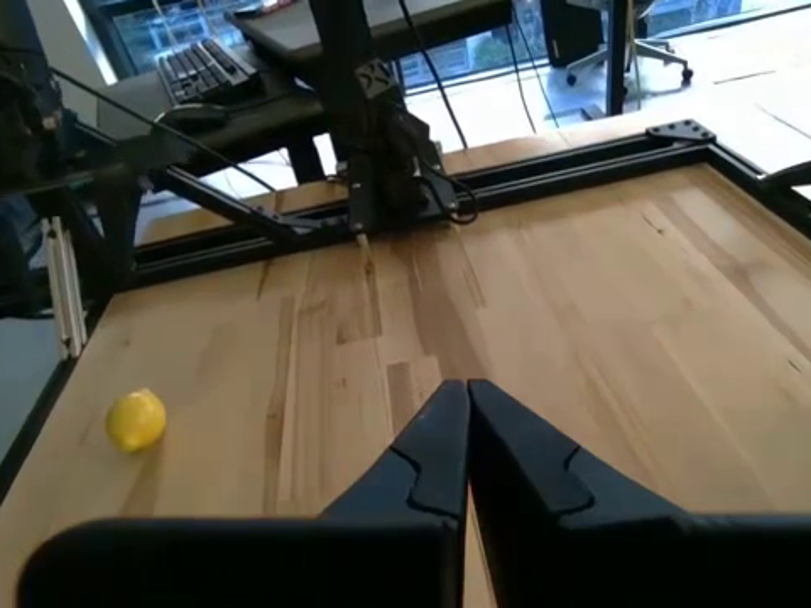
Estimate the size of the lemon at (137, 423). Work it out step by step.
Real size ≈ 4.4 cm
Endpoints: (124, 396), (148, 444)
Apparent size = √((148 − 124)² + (444 − 396)²) = 54 px
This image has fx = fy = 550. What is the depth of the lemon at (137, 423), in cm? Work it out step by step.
Depth = focal length × real size / apparent size = 550 × 4.4 / 54 = 44.8 cm
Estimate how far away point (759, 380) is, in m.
0.394
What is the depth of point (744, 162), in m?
0.602
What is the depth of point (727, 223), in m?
0.549
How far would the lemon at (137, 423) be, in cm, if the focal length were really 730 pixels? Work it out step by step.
Depth = focal length × real size / apparent size = 730 × 4.4 / 54 = 59.5 cm
